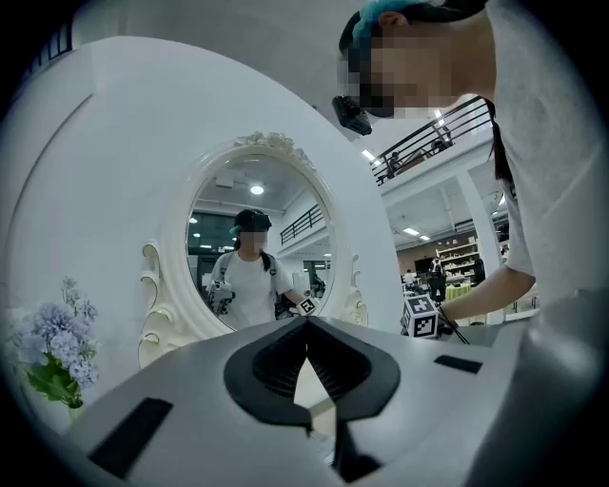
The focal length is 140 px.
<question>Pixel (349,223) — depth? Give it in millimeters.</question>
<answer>It's roughly 579 millimeters from the lens.</answer>
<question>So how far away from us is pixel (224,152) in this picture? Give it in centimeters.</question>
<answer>Pixel (224,152) sits about 33.1 centimeters away.</answer>
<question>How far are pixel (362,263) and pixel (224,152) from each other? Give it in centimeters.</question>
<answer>The distance is about 61.1 centimeters.</answer>
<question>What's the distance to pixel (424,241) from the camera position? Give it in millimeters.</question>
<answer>That's 5428 millimeters.</answer>
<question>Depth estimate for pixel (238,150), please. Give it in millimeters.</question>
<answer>About 363 millimeters.</answer>
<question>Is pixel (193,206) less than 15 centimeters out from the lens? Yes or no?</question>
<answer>No</answer>
